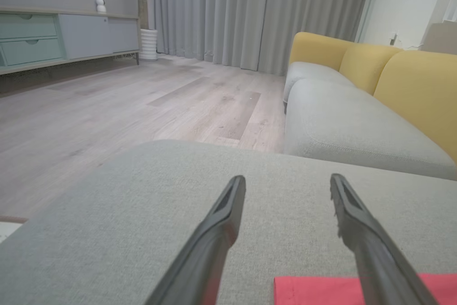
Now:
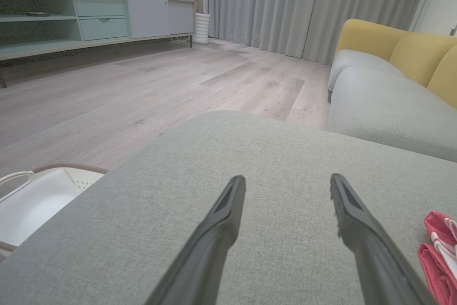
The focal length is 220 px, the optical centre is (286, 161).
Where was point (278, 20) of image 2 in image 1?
[230, 35]
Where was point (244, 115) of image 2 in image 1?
[180, 145]
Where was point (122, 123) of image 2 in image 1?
[55, 156]
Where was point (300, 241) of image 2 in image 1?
[226, 298]
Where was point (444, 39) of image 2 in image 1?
[385, 49]
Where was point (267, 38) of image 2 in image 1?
[220, 52]
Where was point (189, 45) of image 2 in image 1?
[135, 62]
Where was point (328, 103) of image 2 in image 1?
[285, 115]
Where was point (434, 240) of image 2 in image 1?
hidden
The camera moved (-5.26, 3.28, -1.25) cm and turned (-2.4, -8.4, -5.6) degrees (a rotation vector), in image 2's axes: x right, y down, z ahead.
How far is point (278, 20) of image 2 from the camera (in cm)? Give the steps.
Match in image 1: (230, 35)
Lens distortion: small
Corrected for the turn = (230, 35) rotated by (2.4, 8.4, 5.6) degrees = (275, 22)
Shift in x = 275 - 278 = -3 px, too small to triangulate
Depth ≈ 340.8 cm
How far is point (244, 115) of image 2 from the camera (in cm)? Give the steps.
Match in image 1: (180, 145)
Lens distortion: small
Corrected for the turn = (180, 145) rotated by (2.4, 8.4, 5.6) degrees = (219, 129)
Shift in x = 219 - 244 = -25 px
Pixels from centre = 219 - 286 = -67 px
Depth = (focal length · move right - pixels from centre · move ahead) / shift = (220 · (-5.26) - (-67) · (-1.25)) / (-25) = (-1157.2 - 83.75) / (-25) = -1240.95 / (-25) = 49.6 cm
